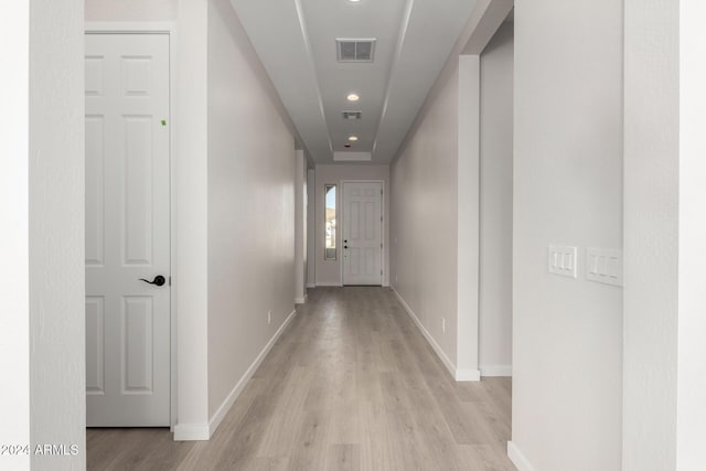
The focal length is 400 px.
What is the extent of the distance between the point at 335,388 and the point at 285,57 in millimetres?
2676

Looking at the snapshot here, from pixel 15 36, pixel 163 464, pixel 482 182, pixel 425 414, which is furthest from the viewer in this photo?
pixel 482 182

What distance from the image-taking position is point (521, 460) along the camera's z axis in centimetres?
189

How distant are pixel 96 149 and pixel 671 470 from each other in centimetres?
277

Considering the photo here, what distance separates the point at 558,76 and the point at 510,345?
2.29 meters

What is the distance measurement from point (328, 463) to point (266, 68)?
3.16m

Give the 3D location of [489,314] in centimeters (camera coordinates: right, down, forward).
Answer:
(108, 63, 320)

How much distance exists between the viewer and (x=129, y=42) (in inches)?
90.4

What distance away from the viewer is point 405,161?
6387 mm

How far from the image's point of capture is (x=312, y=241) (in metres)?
8.62

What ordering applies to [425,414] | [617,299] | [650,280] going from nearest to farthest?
[650,280] → [617,299] → [425,414]

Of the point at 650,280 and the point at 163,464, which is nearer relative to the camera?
the point at 650,280

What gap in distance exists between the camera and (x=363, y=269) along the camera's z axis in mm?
8766

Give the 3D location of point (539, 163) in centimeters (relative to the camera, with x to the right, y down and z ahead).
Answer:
(80, -31, 172)

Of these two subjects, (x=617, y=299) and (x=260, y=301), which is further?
(x=260, y=301)

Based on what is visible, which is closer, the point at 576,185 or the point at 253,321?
the point at 576,185

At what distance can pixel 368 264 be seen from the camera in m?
8.79

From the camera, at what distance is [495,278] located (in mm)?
3215

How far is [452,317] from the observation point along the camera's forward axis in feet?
10.6

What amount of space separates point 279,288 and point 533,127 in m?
3.38

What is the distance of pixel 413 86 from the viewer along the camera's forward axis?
405cm

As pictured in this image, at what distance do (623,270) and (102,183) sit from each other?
250cm

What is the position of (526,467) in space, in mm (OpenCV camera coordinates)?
(787, 1049, 1829)
